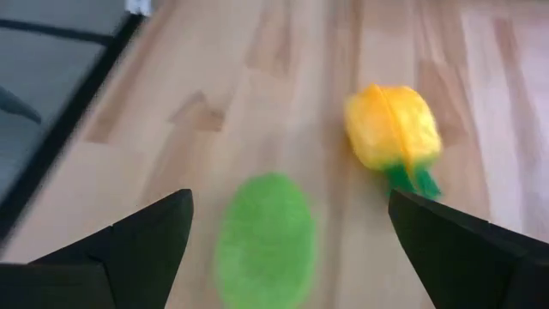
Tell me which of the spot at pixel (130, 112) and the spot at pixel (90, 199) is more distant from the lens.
the spot at pixel (130, 112)
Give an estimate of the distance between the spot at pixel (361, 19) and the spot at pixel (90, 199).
around 24.9 centimetres
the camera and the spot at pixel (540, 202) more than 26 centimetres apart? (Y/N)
N
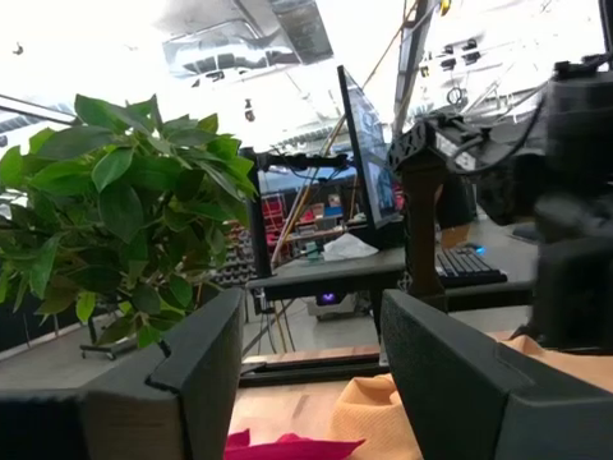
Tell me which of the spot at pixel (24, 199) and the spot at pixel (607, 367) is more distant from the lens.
the spot at pixel (607, 367)
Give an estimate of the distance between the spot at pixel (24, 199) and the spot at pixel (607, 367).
around 68.1 centimetres
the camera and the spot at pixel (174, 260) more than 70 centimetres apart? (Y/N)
N
